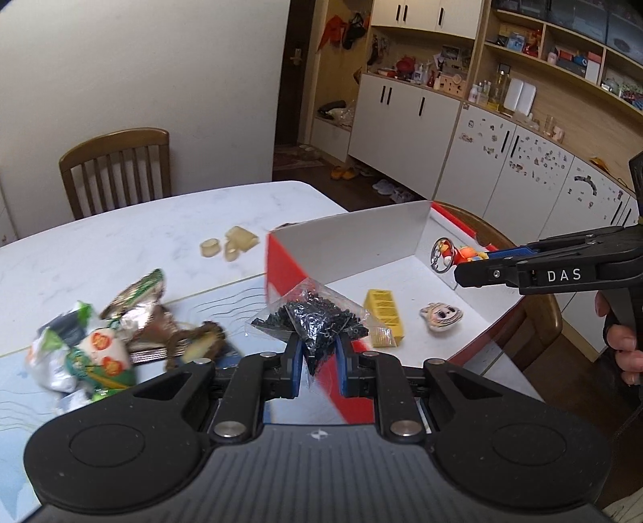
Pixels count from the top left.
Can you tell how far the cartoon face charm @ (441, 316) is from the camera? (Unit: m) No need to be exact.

0.36m

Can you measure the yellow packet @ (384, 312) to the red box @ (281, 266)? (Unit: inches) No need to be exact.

5in

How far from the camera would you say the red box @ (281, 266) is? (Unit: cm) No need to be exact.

30cm

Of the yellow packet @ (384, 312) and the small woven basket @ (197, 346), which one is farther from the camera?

The yellow packet

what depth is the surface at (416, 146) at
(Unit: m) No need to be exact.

2.01m

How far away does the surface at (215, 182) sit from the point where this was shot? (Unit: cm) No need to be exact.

129cm

